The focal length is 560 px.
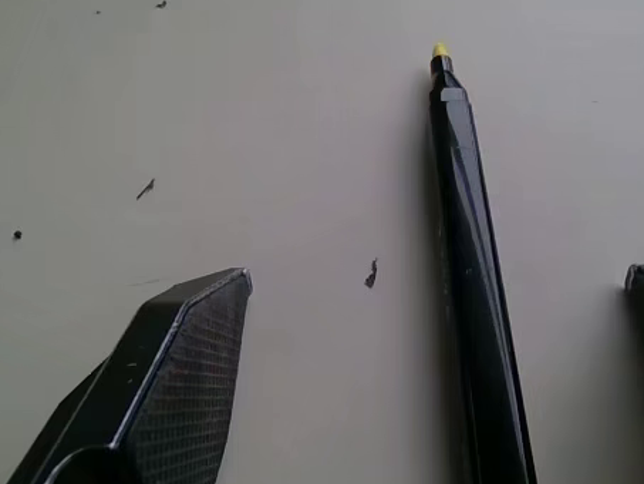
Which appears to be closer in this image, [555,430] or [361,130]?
[555,430]

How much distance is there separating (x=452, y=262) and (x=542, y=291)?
0.021 m

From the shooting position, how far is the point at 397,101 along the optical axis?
12.9cm

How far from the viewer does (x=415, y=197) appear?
115 mm

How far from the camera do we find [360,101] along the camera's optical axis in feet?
0.425

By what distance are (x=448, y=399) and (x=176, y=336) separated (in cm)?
4.8

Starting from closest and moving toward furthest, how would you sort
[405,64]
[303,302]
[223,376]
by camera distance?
[223,376]
[303,302]
[405,64]

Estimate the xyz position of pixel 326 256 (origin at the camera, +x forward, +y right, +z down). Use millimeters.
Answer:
(109, 1, 3)

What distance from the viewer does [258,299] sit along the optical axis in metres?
0.106

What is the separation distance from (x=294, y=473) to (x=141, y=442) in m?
0.035

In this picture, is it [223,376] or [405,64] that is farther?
[405,64]

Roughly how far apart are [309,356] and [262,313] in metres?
0.012

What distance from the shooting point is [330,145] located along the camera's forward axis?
124 millimetres

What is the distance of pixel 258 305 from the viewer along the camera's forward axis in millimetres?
105

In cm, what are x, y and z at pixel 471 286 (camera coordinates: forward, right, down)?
(9.1, 2.5, 0.7)

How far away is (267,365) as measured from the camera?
99mm

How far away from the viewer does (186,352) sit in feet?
0.242

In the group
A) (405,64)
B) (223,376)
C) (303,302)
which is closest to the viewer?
(223,376)

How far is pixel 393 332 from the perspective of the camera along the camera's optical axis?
100mm

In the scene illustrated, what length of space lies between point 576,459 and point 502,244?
41mm

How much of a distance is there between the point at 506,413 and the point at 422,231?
0.137 feet

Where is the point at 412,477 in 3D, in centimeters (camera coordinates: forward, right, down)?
(8.7, 1.4, 3.7)

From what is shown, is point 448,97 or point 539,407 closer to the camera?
point 539,407
